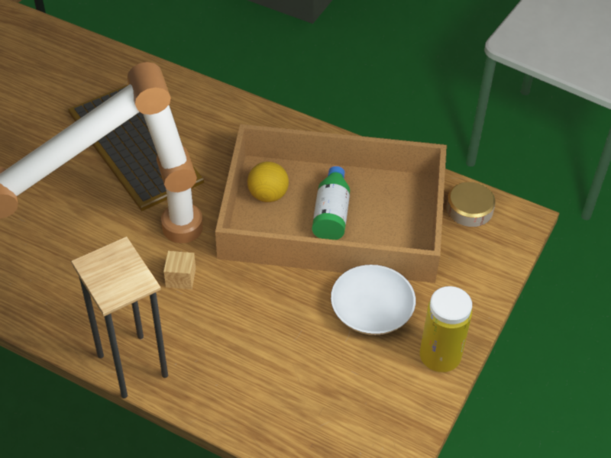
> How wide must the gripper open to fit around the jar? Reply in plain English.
I'd say 7 cm.
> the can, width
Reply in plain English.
I'd estimate 8 cm.
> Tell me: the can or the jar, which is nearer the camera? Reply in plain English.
Going with the jar.
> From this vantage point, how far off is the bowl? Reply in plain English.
It's roughly 183 cm from the lens.
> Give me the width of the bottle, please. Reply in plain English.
6 cm wide.
